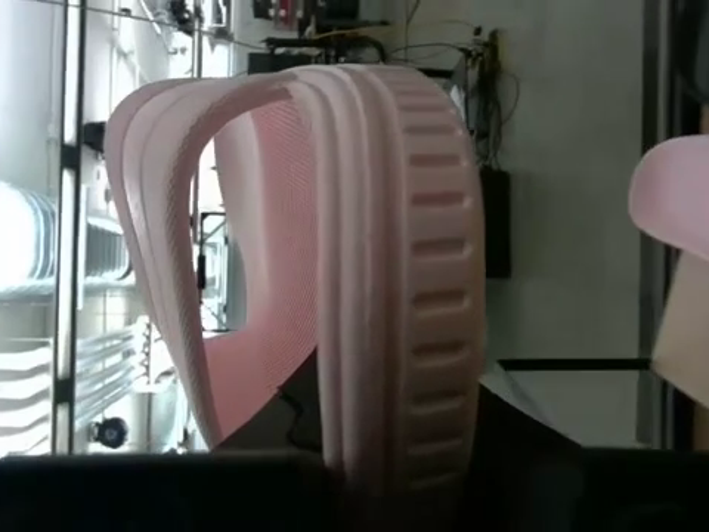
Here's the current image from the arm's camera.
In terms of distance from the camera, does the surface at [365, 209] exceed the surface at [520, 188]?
no
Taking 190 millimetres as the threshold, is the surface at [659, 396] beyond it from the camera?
yes
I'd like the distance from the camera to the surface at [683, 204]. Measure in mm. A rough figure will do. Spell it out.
three hundred forty-six millimetres
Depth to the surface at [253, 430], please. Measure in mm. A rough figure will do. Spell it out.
sixty-three millimetres
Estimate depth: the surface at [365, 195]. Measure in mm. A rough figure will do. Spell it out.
sixty-one millimetres
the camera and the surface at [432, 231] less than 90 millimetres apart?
yes
